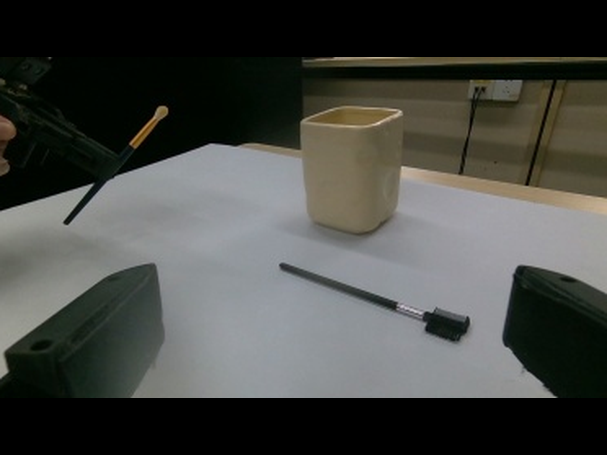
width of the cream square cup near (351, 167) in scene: 0.098 meters.
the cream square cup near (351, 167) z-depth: 0.322 meters.
